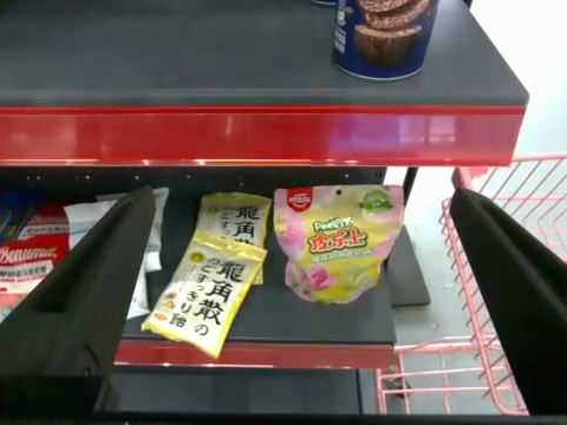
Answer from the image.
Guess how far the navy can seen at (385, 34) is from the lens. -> 0.239 metres
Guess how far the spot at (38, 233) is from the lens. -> 0.655 metres
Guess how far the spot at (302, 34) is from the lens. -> 0.308 metres
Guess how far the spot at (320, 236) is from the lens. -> 0.525 metres
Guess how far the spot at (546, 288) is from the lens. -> 0.087 metres
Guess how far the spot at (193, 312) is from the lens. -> 0.572 metres
